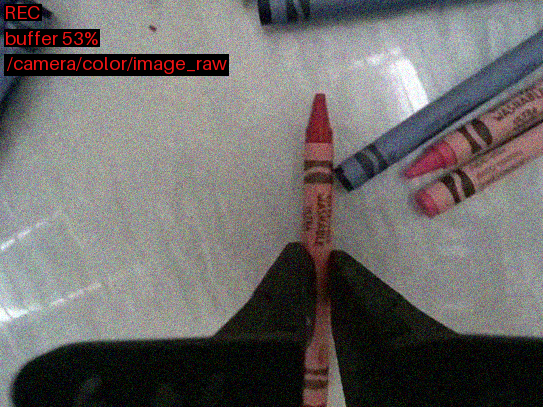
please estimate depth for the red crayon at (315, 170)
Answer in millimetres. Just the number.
99

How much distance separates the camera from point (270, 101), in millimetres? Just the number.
107

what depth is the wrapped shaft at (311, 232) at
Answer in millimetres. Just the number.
100

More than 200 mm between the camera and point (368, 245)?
no

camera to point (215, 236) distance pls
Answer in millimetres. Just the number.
109

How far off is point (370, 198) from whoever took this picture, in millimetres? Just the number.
104

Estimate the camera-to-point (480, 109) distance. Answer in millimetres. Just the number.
97

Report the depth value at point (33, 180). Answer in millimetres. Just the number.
114

